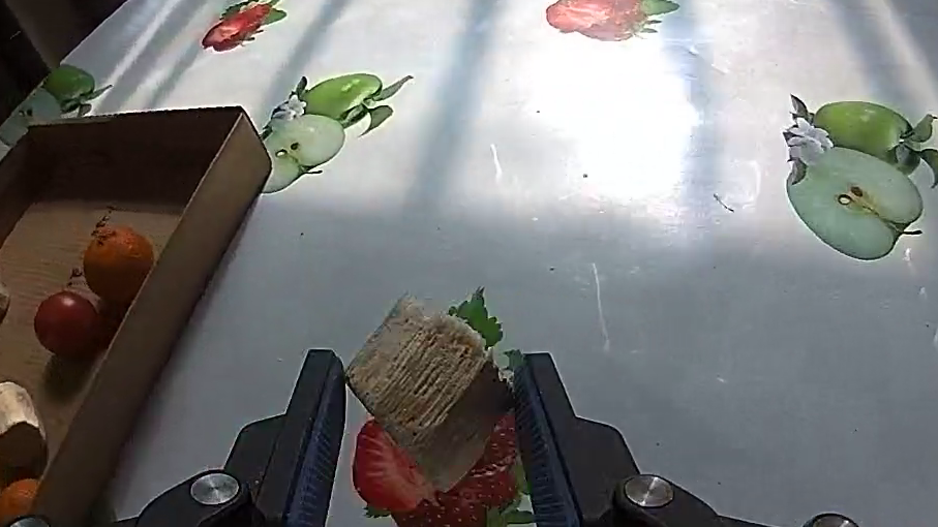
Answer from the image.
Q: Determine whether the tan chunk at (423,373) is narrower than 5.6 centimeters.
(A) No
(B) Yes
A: B
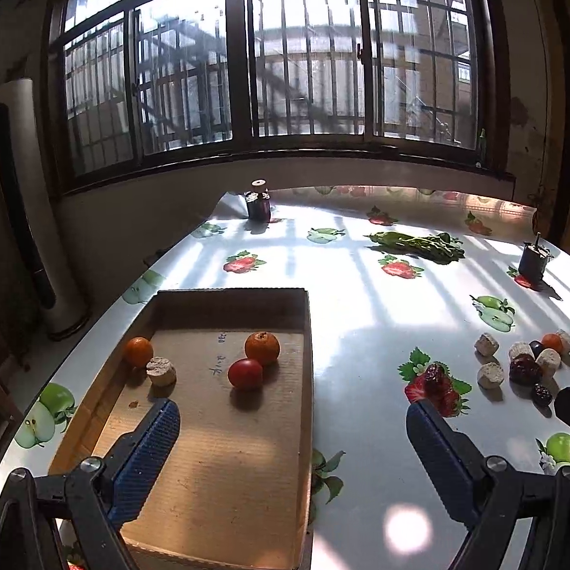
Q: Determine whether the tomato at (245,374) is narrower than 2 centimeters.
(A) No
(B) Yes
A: A
